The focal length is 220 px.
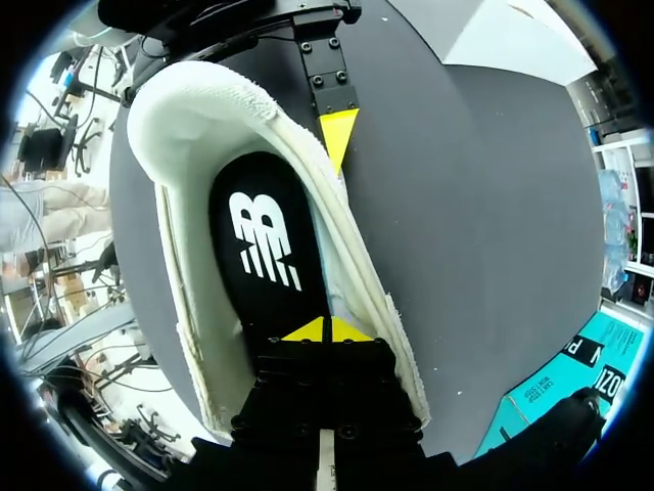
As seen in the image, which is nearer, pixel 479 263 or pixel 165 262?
pixel 479 263

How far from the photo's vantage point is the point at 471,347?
0.148 m

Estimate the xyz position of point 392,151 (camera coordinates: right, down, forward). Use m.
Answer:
(0.045, -0.063, 0.140)

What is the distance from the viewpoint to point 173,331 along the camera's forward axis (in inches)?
6.77

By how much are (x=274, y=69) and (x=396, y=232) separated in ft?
0.562

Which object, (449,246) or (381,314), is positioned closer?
(381,314)

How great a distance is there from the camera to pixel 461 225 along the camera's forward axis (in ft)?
0.461

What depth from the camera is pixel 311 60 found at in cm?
8.0

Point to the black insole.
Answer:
(267, 246)

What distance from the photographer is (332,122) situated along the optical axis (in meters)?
0.096

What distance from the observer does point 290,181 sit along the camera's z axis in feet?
0.383

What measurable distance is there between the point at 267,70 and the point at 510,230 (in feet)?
0.825

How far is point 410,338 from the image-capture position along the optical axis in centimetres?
15.1

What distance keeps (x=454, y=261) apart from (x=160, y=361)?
0.341 metres

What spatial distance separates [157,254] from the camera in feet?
0.539

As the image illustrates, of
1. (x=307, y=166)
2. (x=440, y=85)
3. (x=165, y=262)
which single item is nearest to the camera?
(x=307, y=166)

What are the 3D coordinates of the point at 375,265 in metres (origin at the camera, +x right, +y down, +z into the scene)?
(0.033, 0.017, 0.148)

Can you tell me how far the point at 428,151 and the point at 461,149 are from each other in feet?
0.100
